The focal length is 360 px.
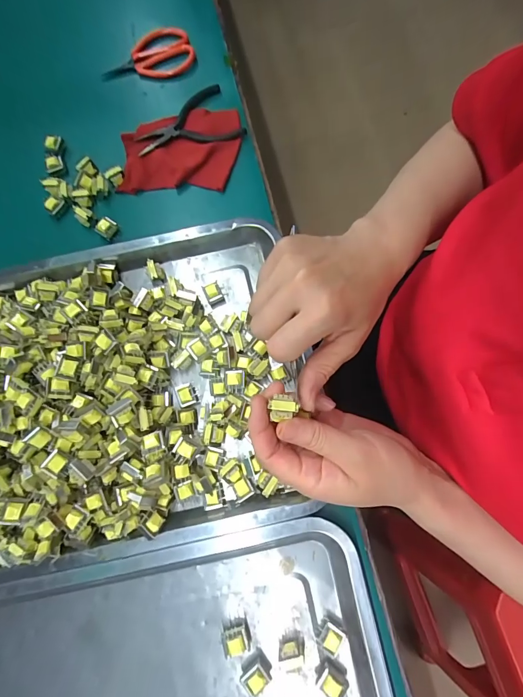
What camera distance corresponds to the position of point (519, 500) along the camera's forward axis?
0.705ft

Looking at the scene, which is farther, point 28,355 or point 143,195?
point 143,195

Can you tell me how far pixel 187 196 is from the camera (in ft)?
1.328

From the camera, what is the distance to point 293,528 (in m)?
0.296

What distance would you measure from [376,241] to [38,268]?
324 mm

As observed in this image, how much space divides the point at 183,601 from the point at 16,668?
14.9 cm

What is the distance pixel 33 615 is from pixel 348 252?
38.9cm

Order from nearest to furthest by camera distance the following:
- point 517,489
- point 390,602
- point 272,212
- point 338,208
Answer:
point 517,489 → point 272,212 → point 390,602 → point 338,208

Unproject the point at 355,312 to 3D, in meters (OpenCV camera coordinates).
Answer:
(0.060, -0.023, 0.231)

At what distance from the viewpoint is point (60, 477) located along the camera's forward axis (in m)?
0.292

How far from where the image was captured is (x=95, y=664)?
294mm

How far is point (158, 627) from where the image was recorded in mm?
297

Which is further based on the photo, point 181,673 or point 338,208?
point 338,208

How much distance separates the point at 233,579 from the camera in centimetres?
30.6

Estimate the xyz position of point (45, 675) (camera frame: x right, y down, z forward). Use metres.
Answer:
(-0.179, 0.270, 0.298)

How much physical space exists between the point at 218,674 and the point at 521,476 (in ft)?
0.912

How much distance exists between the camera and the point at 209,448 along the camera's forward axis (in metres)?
0.323

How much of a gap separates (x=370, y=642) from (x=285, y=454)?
168 mm

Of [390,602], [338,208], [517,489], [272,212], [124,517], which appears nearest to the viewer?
[517,489]

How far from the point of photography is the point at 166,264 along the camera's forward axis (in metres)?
0.383

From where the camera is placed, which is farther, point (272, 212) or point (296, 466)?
point (272, 212)

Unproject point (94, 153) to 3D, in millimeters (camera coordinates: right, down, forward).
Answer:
(-264, -307, 567)

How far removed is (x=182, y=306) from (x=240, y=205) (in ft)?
0.449
